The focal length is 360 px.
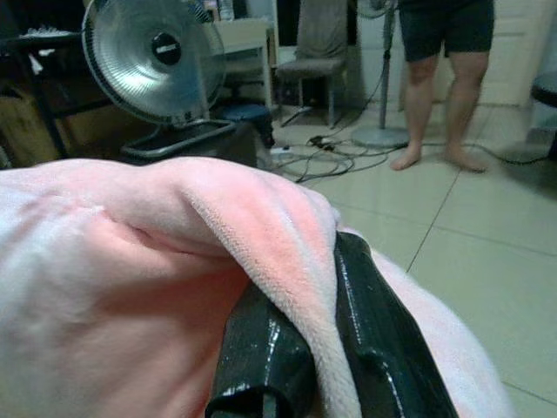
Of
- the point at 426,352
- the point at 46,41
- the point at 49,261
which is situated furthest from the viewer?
the point at 46,41

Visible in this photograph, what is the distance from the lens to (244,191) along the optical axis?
0.076m

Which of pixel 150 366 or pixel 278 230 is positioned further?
pixel 150 366

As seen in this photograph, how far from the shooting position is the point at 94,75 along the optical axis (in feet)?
3.177

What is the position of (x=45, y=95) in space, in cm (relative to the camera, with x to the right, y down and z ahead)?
(-69.5, -33.3, 103.8)

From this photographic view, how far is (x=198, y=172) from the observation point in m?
0.084

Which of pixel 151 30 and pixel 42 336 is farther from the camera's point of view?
pixel 151 30

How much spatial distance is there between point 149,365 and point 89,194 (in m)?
0.058

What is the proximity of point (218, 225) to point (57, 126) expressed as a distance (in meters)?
1.336

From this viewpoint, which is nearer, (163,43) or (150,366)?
(150,366)

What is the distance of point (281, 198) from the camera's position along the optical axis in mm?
78

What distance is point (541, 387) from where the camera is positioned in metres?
0.732

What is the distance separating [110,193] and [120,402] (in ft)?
0.196

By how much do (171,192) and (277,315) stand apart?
1.63 inches

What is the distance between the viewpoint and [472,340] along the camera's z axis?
4.38 inches

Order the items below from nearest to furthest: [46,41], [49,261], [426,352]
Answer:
[426,352]
[49,261]
[46,41]

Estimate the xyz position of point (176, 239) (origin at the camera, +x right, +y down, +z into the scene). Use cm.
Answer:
(-2.6, 0.7, 8.7)

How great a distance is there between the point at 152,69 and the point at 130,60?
0.211ft

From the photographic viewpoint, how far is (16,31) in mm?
1091

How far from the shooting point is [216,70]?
1181 millimetres

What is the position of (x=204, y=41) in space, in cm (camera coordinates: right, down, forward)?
(-25.4, -54.3, 114.9)

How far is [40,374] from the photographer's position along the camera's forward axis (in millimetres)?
102

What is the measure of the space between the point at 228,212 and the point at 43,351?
0.250ft
